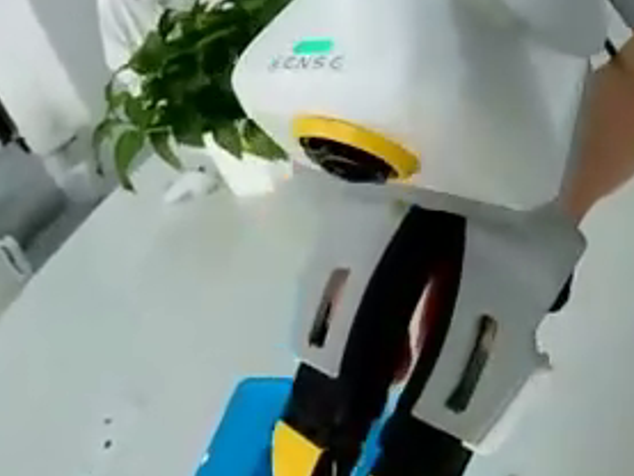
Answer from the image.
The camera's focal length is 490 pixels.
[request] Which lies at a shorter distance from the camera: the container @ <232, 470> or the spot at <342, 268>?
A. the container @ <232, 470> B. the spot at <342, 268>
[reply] B
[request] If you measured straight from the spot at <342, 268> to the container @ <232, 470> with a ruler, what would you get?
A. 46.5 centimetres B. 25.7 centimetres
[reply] B
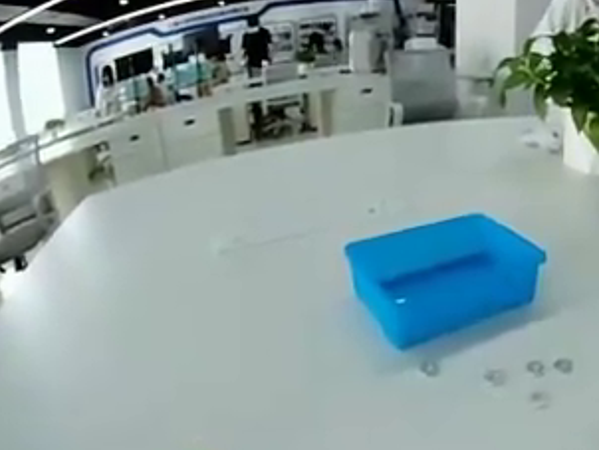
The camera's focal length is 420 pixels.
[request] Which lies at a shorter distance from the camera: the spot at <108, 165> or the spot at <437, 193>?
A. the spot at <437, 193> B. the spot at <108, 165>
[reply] A
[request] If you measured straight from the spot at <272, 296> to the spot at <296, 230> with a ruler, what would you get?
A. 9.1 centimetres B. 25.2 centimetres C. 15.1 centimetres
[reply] C
